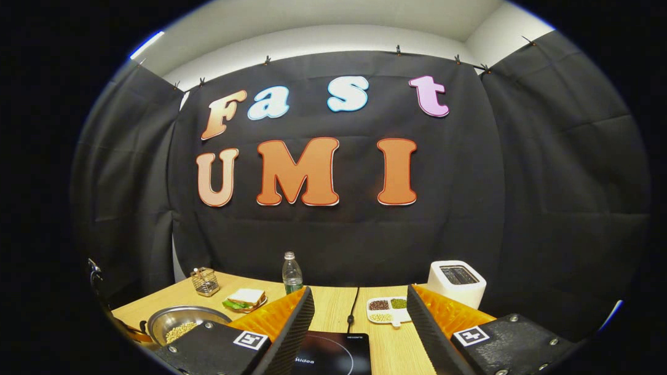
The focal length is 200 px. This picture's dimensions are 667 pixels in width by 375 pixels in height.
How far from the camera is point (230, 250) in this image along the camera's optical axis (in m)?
0.830

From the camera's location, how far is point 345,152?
0.800 meters

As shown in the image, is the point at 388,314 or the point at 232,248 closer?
the point at 388,314

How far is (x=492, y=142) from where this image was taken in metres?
0.704

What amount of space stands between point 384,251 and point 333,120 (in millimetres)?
667

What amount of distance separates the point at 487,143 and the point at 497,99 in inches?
13.19

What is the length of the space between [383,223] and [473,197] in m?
0.427

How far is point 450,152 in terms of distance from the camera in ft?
2.416

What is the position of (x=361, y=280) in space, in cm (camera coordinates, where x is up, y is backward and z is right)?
(-44.4, -74.3, 11.0)

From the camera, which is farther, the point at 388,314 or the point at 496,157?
the point at 496,157

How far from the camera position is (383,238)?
749mm

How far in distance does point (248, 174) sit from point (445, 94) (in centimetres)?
105.5

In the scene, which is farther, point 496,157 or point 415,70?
point 415,70

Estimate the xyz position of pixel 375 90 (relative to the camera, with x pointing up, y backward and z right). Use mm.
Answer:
(530, -817, 185)

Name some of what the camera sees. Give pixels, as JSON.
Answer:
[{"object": "cooktop", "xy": [331, 371]}, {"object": "pot", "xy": [174, 319]}]

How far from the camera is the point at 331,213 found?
0.785 m

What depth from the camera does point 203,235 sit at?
0.865 m

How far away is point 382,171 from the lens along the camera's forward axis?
2.537 ft
